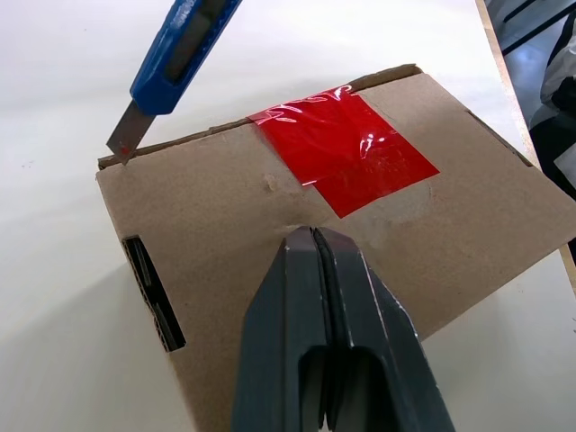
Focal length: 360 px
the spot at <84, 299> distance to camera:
5 inches
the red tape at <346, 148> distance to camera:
5 inches
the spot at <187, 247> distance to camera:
4 inches
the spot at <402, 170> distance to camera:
5 inches
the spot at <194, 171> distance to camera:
4 inches
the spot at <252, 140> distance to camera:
5 inches
